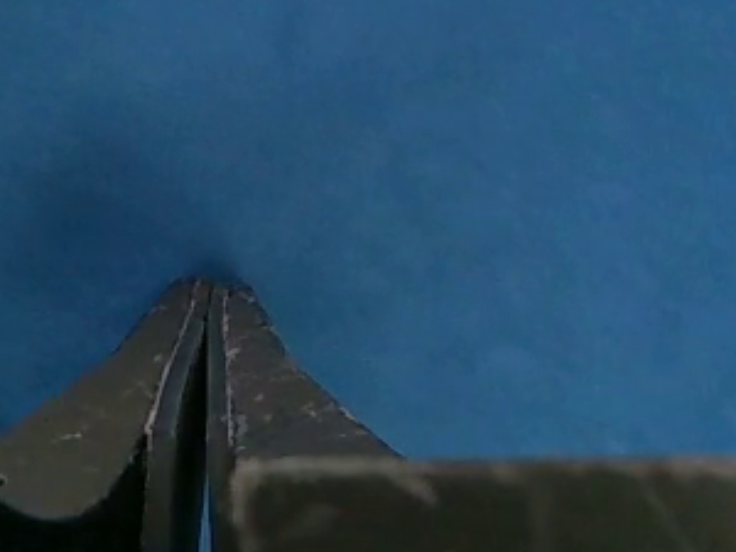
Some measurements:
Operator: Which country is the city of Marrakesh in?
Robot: Morocco
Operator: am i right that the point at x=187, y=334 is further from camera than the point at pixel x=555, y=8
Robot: no
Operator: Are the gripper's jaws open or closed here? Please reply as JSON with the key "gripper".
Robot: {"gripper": "closed"}
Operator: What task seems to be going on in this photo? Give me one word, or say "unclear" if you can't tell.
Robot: Unclear
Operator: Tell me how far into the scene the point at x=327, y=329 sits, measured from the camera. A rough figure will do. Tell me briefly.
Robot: Estimated at 149mm.
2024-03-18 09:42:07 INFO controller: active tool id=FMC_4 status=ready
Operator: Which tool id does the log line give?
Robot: FMC_4
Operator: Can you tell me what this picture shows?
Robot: A dark, scuffed gripper is seen up close against a plain blue surface, with a dark, blurry block-like edge at the lower right.
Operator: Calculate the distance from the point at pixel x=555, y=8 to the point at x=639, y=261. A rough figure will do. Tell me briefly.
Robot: 40mm
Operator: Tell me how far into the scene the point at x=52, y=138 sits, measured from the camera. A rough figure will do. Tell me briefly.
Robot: About 137mm.
